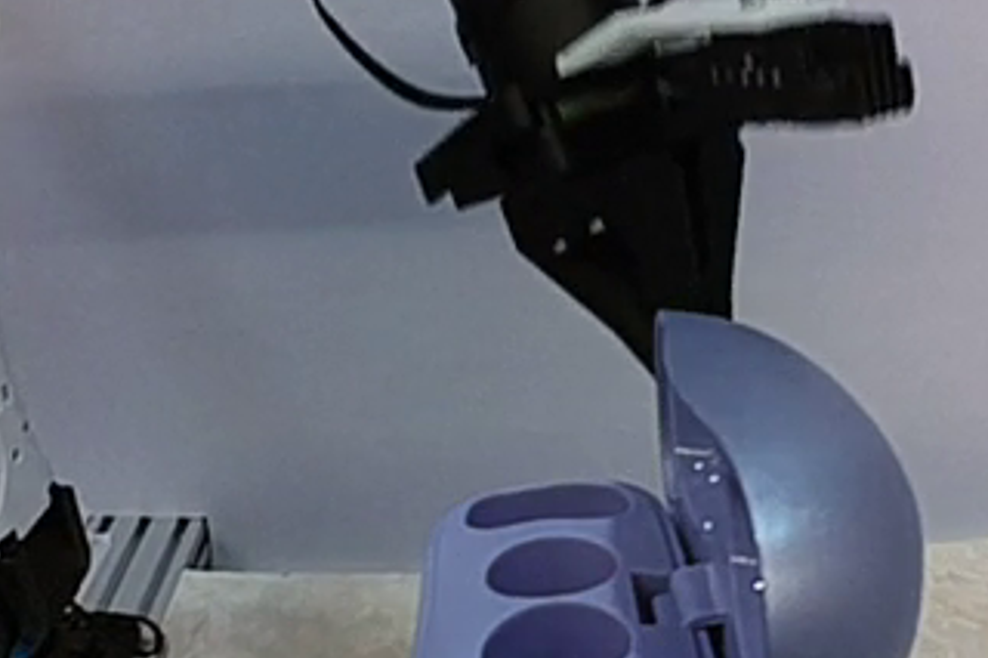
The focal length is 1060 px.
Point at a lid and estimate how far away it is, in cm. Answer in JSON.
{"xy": [782, 477], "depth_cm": 9.2}
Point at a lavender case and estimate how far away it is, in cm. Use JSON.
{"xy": [625, 647], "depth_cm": 9.0}
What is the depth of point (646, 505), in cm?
11.1
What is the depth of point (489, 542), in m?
0.11
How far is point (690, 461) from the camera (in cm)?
10.3
